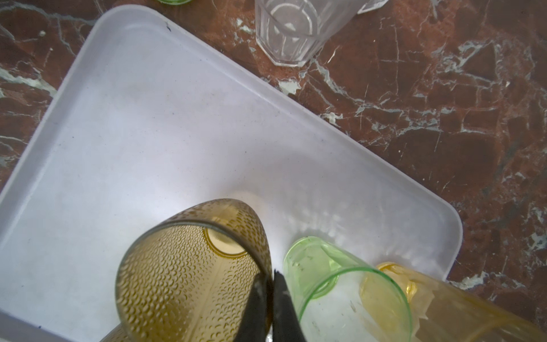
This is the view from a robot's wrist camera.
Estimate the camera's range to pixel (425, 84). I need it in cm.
20.4 cm
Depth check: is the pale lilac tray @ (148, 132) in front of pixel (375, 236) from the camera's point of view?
Yes
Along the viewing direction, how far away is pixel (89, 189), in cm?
16.3 cm
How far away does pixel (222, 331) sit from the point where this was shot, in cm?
10.4 cm
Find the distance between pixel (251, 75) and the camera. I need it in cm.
17.0 cm
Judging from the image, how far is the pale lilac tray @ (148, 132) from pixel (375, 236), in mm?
237 mm
